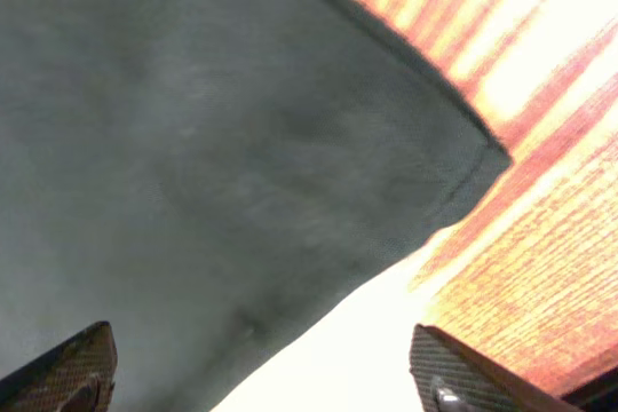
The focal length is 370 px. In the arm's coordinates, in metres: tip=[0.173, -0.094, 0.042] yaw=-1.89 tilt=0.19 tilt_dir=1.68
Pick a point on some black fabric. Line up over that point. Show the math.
Black fabric: at (189, 158)
Spot straight below the gripper: (297, 224)
Offset right in the image ≈ -0.042 m
Offset up in the image ≈ 0.024 m
Image right, in the arm's axes = (cos(yaw), sin(yaw)) = (cos(-1.89), sin(-1.89)) = (-0.314, -0.949)
Image up, in the arm's axes = (-sin(yaw), cos(yaw)) = (0.949, -0.314)
Move = offset right · image right + offset up · image up = -0.042 · (-0.314, -0.949) + 0.024 · (0.949, -0.314) = (0.036, 0.032) m
Goal = tip + move = (0.173, -0.094) + (0.036, 0.032) = (0.209, -0.062) m
Distance to move = √(0.036² + 0.032²) = 0.048 m
Lined up already (within 0.02 m)? 0.048 ≥ 0.02, so no
